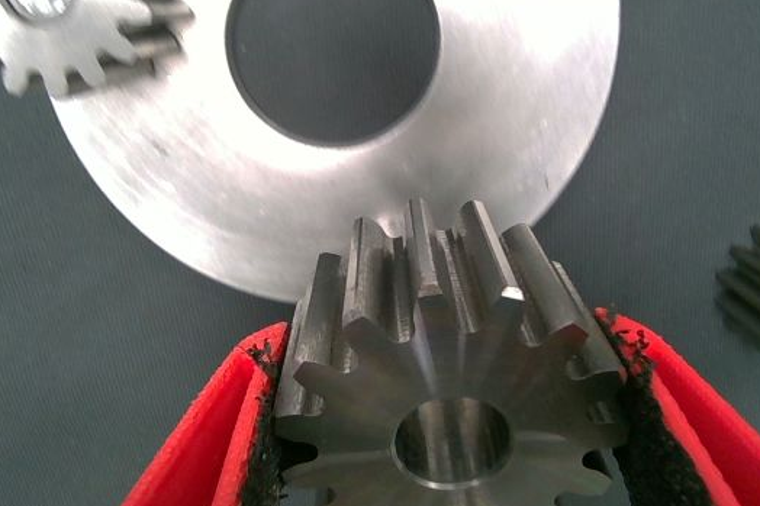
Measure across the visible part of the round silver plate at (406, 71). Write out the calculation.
Real size ≈ 10.8 cm
Edge pixels: (160, 71), (612, 71)
Size in pixels = 612 − 160 = 452 px
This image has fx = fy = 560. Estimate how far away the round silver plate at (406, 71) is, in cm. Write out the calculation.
Distance = focal length × real size / size in pixels = 560 × 10.8 / 452 = 13.4 cm
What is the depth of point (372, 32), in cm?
13.5
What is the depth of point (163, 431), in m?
0.165
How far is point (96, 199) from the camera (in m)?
0.143
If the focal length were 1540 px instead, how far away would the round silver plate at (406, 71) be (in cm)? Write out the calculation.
Distance = focal length × real size / size in pixels = 1540 × 10.8 / 452 = 36.8 cm
